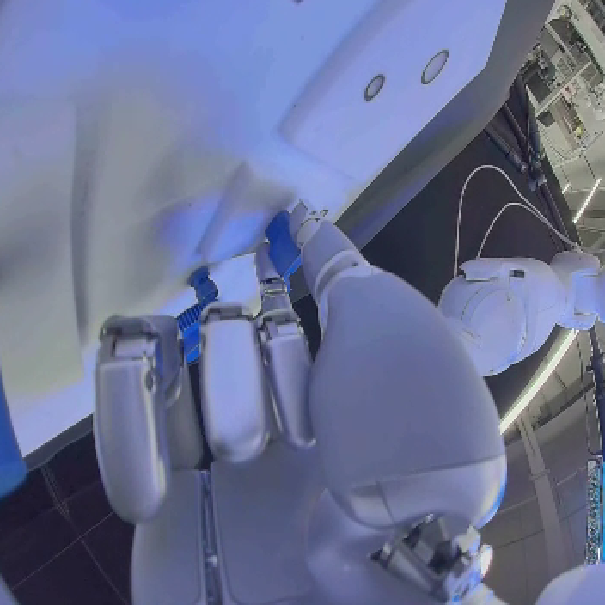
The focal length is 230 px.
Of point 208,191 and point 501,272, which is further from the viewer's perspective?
point 501,272

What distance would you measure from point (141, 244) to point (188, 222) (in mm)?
22

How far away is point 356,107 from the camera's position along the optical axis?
0.313ft

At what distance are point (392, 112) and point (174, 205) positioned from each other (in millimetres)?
129

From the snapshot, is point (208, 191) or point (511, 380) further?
point (511, 380)

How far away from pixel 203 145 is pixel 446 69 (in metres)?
0.152

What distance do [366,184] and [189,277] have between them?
0.573 feet

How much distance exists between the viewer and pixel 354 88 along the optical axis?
0.083 meters

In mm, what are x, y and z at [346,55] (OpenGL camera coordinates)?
(14, 75, -68)

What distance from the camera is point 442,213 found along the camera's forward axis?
0.576 meters

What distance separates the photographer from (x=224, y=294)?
196 millimetres

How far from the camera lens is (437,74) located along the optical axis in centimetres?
10.2

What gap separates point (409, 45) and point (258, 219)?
0.346 feet

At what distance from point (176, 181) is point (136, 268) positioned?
0.041 metres

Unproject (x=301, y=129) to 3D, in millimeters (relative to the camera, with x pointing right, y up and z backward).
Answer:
(-2, 58, -88)

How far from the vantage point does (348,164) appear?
5.49 inches

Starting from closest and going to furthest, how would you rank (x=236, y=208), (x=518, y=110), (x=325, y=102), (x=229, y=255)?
(x=325, y=102)
(x=236, y=208)
(x=229, y=255)
(x=518, y=110)

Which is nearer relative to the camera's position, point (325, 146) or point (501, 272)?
point (325, 146)

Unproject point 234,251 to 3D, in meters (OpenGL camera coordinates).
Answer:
(-0.040, 0.024, -0.134)

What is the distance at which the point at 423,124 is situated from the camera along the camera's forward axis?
167 millimetres

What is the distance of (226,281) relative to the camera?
17.8cm

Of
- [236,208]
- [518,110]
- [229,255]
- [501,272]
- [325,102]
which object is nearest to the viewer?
[325,102]

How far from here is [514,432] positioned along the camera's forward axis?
1798mm
